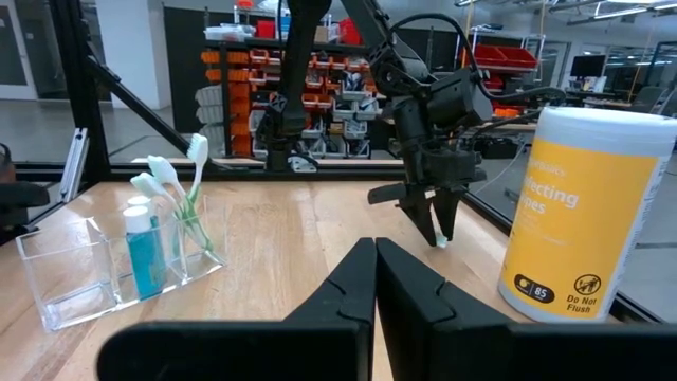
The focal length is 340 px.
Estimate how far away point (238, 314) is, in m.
0.341
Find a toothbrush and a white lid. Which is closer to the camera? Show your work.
Toothbrush: at (163, 170), depth ≈ 29.7 cm
White lid: at (138, 216), depth ≈ 32.9 cm
Comparison: 29.7 < 32.9
Closer: toothbrush
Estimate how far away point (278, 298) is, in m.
0.367
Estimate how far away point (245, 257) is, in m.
0.442
